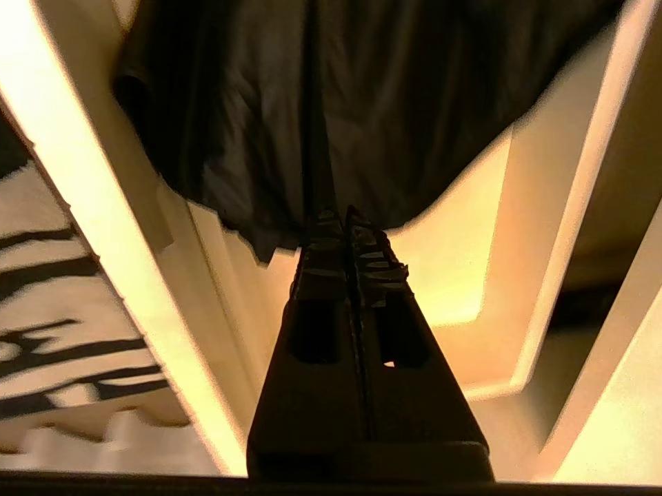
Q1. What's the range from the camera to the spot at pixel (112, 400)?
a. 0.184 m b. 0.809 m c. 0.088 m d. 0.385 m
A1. b

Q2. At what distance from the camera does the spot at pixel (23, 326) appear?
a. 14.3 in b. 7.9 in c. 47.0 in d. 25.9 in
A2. d

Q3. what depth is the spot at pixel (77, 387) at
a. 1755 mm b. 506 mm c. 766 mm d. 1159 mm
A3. c

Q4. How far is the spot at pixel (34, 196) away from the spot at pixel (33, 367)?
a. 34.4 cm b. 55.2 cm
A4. a

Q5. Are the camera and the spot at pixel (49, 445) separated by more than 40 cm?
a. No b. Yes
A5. b

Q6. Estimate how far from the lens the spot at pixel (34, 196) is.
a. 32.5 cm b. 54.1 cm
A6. b

